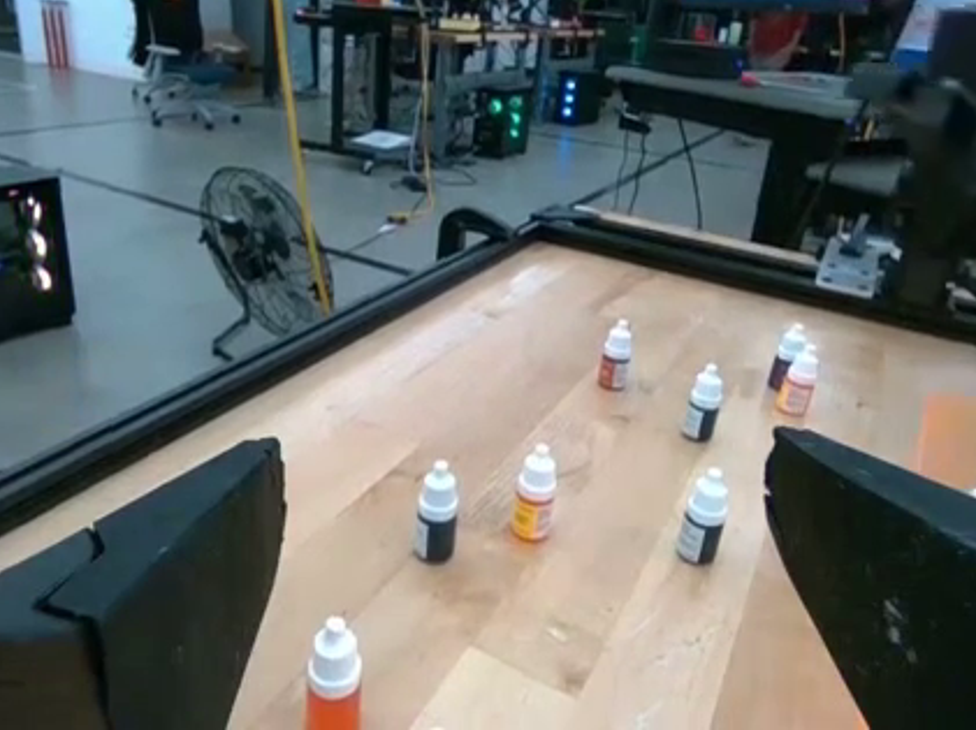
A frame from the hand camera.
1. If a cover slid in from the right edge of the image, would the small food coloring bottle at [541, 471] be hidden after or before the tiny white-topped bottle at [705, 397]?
After.
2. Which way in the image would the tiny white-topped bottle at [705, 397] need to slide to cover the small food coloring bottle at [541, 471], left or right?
Left.
